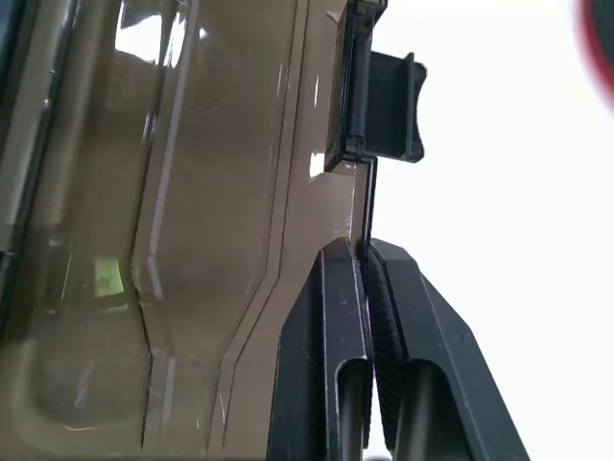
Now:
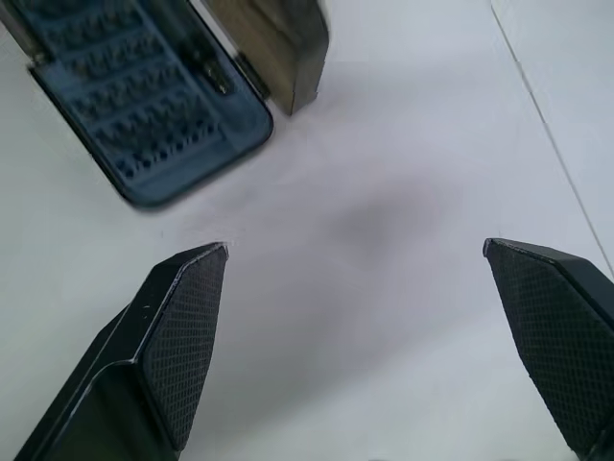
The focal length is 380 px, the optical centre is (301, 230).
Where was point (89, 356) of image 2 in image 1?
on the gripper
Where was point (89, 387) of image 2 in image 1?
on the gripper
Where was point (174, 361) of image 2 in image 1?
on the gripper
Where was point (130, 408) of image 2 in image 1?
on the gripper
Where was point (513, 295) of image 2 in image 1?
on the gripper
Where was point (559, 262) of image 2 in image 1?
on the gripper
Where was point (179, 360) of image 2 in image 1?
on the gripper
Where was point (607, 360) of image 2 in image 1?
on the gripper
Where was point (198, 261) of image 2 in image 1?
on the gripper
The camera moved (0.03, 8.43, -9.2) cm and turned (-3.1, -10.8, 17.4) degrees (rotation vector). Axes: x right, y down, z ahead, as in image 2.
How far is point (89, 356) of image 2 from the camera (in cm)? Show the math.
In image 1: it moves with the camera, so can't triangulate
Estimated depth ≈ 5.8 cm
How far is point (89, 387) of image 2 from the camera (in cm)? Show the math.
In image 1: it moves with the camera, so can't triangulate
Estimated depth ≈ 5.4 cm
